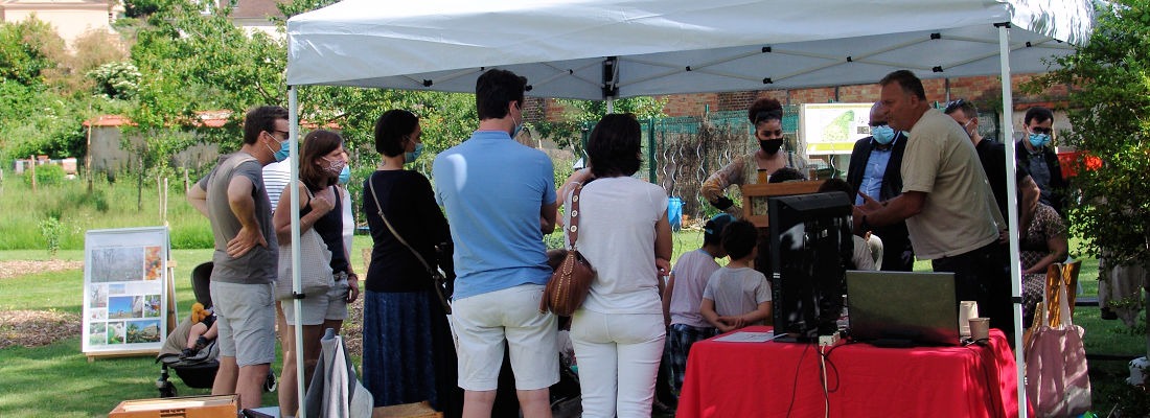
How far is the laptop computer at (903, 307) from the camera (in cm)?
363.5
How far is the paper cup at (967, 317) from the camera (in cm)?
387.3
